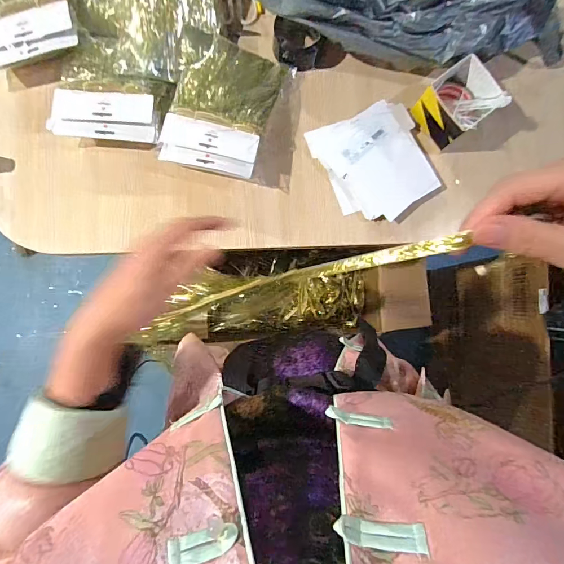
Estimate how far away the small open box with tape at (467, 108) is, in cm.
69.7
